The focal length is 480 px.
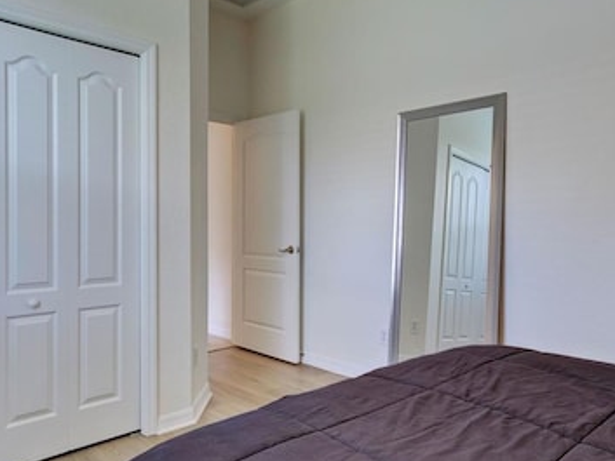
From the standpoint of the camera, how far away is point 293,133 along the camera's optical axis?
12.7 feet

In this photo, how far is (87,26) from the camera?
90.9 inches

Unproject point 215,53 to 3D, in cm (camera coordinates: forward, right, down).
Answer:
(420, -77, -147)

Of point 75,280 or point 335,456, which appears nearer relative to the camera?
point 335,456

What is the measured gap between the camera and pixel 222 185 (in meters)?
5.11

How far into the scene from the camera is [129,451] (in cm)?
228

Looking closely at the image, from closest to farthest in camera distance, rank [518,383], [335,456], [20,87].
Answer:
1. [335,456]
2. [518,383]
3. [20,87]

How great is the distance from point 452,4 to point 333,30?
967mm

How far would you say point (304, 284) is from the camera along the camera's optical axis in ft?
12.7

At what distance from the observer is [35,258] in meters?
2.16

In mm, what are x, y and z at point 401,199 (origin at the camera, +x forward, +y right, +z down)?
(3230, 626, -196)

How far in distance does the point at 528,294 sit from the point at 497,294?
0.16m

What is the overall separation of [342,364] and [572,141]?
6.96 ft

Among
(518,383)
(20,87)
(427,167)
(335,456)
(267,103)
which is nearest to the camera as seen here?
(335,456)

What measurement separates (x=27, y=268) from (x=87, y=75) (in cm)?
93

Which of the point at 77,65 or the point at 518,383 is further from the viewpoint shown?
the point at 77,65

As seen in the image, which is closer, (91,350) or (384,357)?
(91,350)

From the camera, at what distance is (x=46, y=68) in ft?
7.25

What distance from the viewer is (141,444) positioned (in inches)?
92.8

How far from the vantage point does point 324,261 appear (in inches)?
147

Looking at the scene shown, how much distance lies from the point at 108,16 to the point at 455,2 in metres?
1.96

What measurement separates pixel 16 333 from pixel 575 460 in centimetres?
217

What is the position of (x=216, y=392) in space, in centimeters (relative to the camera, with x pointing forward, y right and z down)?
(318, -61, 110)
